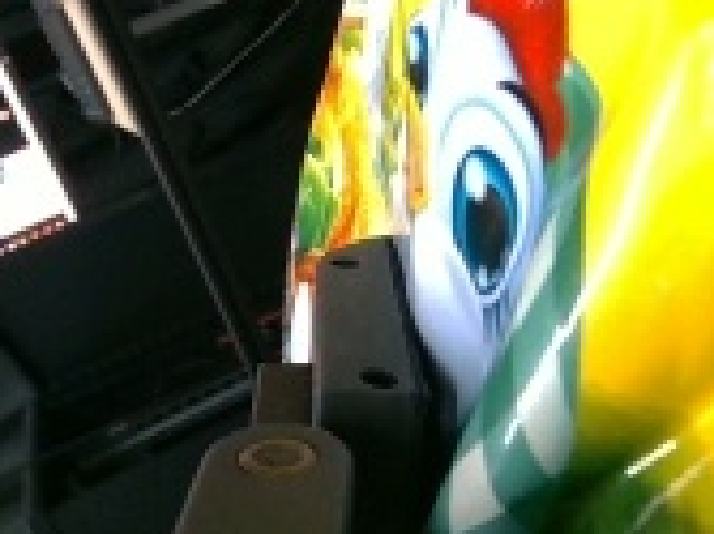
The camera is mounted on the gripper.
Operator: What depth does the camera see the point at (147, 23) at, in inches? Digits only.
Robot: 64.8
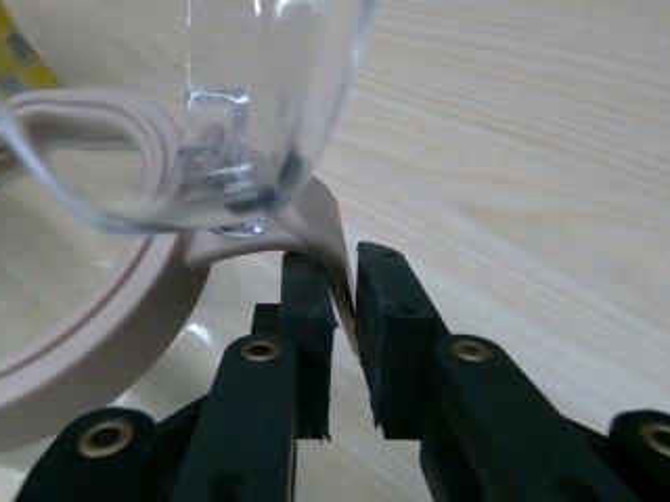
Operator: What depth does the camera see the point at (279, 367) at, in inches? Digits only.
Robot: 2.6
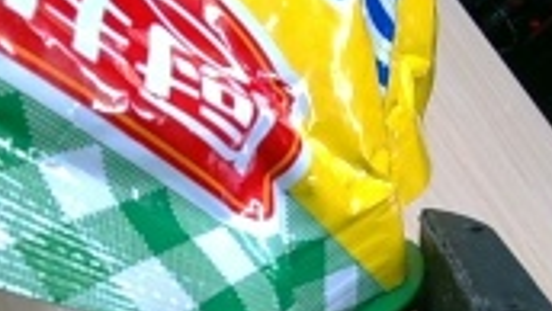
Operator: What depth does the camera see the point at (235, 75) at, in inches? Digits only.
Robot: 2.6
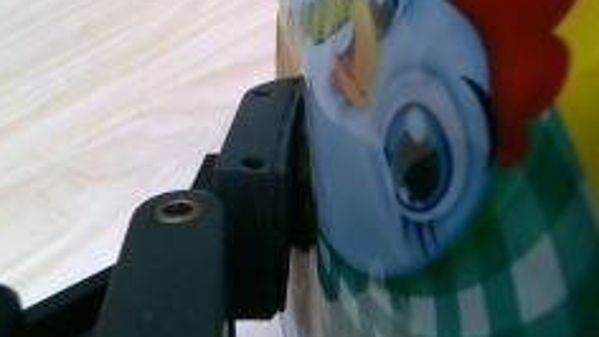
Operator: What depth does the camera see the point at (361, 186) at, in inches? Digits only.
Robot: 3.0
